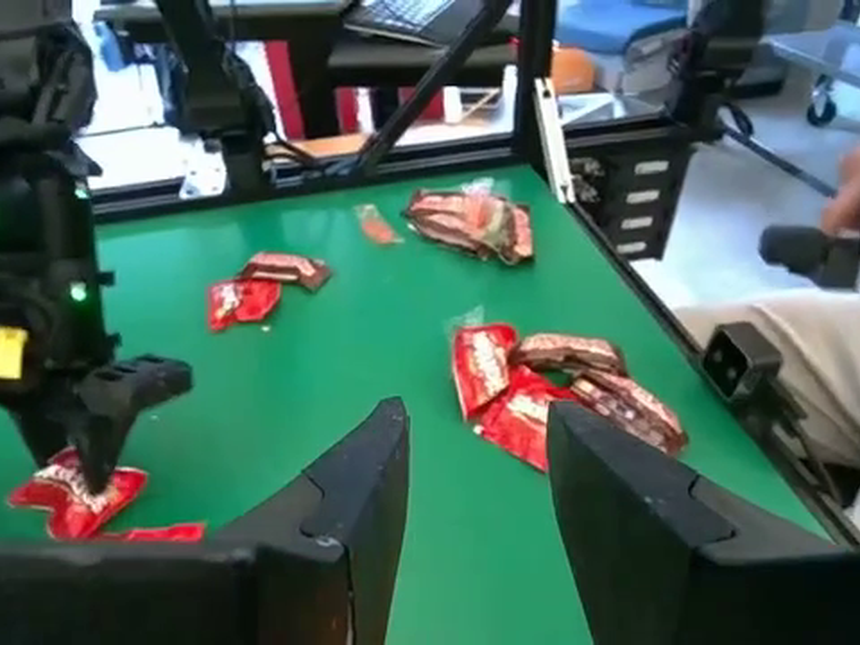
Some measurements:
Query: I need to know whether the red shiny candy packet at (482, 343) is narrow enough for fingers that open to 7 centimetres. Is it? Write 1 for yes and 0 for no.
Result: 1
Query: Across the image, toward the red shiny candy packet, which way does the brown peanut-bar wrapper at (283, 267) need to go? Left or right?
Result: right
